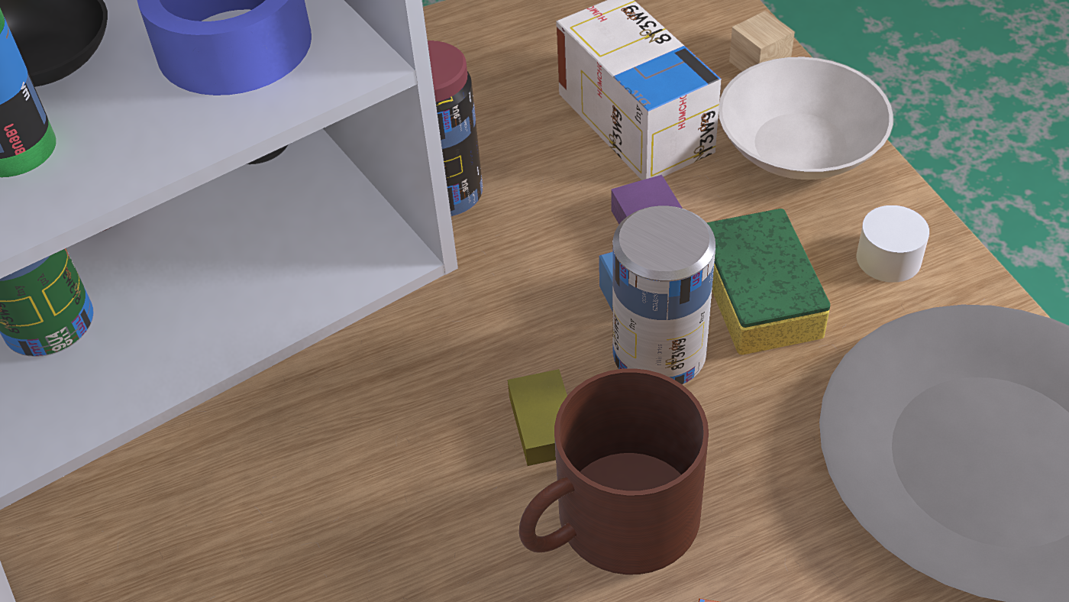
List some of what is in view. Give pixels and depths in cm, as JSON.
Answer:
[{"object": "bowl", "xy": [805, 117], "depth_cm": 108.2}, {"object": "can", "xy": [662, 291], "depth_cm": 82.9}]

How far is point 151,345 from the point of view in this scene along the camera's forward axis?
3.099 feet

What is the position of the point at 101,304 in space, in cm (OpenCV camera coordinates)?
(-32.3, 0.3, 97.3)

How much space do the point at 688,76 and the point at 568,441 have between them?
336mm

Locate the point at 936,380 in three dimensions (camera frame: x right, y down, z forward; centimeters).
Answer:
(27.7, 5.4, 90.0)

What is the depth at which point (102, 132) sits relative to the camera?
2.680ft

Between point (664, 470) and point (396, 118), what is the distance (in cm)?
30.7

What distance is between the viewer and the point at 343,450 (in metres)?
0.89

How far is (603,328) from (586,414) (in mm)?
137

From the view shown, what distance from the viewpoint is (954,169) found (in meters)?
2.31

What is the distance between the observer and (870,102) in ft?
3.46

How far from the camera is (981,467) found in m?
0.85

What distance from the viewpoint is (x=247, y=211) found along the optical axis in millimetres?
1030

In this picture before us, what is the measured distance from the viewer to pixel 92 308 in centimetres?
96.0

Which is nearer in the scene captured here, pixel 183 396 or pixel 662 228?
pixel 662 228

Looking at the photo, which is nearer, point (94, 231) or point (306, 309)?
point (94, 231)

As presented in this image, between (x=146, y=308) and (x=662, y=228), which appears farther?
(x=146, y=308)

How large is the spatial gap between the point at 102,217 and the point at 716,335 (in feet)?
1.41
